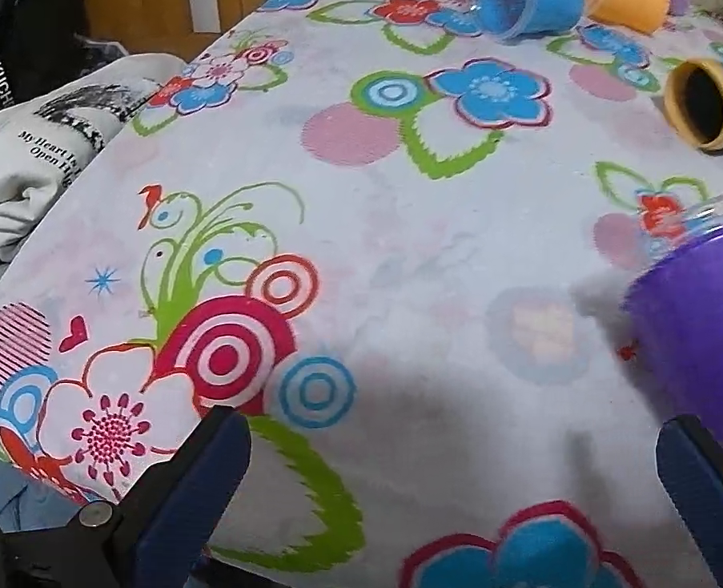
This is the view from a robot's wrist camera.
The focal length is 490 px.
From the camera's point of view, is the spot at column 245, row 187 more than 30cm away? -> No.
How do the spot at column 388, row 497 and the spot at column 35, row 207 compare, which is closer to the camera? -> The spot at column 388, row 497.
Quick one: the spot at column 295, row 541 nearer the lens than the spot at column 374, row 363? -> Yes.
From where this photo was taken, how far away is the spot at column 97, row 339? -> Around 18.5cm.
